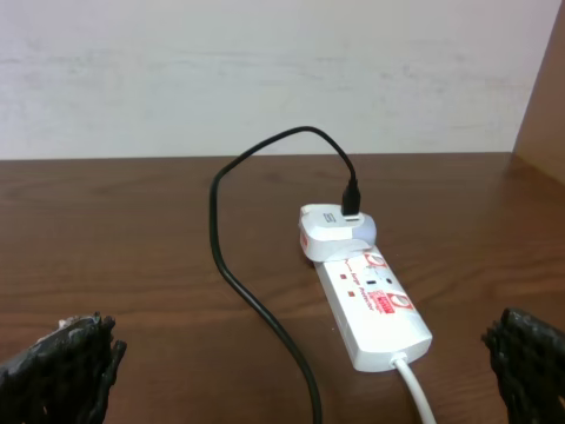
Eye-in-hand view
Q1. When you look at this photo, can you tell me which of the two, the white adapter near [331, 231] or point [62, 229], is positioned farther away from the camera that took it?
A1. point [62, 229]

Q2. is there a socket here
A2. yep

